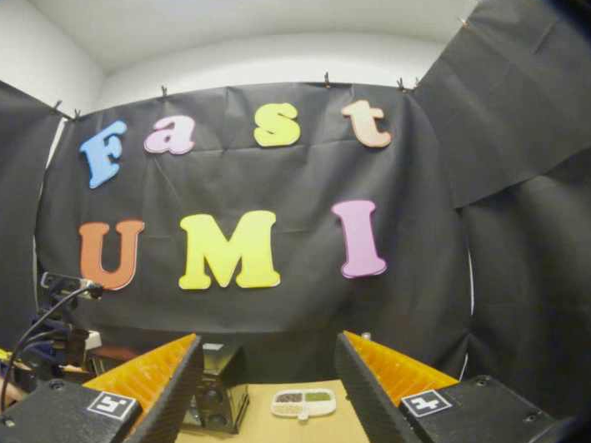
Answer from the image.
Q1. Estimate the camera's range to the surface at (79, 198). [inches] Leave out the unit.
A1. 36.4

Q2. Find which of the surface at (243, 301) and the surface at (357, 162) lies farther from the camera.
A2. surface at (357, 162)

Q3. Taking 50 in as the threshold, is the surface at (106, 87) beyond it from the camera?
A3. Yes.

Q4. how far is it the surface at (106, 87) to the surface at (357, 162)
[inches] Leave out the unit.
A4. 84.6

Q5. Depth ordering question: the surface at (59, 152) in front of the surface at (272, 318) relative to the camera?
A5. No.

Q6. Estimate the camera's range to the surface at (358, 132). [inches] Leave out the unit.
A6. 41.1

